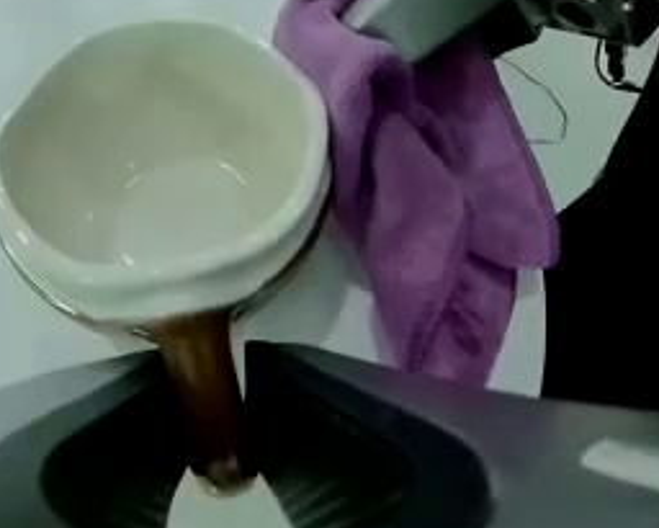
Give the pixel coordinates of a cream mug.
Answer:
(158, 166)

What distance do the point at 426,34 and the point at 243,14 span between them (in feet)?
0.532

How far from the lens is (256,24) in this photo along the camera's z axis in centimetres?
20.9

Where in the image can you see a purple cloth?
(428, 166)

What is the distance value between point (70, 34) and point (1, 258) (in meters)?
0.152

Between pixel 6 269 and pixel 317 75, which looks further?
pixel 6 269

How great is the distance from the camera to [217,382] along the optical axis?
9.3cm

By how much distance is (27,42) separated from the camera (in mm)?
165

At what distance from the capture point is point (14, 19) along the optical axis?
167 millimetres

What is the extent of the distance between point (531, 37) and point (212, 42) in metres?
0.155

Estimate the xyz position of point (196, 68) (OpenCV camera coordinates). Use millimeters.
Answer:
(-39, -60, 105)

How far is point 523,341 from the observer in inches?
6.21

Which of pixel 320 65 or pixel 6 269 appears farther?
pixel 6 269

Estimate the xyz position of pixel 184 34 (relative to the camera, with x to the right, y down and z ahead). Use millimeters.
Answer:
(-43, -71, 101)

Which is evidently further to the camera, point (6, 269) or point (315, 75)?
point (6, 269)

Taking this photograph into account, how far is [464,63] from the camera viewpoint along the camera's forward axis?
126 millimetres

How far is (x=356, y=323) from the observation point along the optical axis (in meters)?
0.153

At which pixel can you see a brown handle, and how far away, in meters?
(202, 382), 0.091 meters

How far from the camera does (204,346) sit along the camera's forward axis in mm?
89

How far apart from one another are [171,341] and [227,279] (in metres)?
0.020
